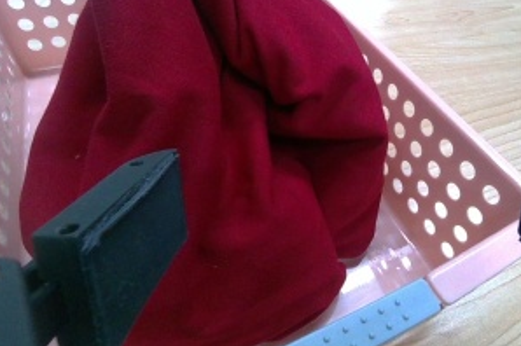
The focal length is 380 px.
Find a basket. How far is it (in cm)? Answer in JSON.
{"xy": [439, 196], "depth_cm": 19.1}
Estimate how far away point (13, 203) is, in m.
0.194
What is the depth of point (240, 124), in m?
0.162
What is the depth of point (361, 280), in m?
0.200
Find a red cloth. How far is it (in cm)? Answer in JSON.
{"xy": [210, 124], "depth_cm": 12.7}
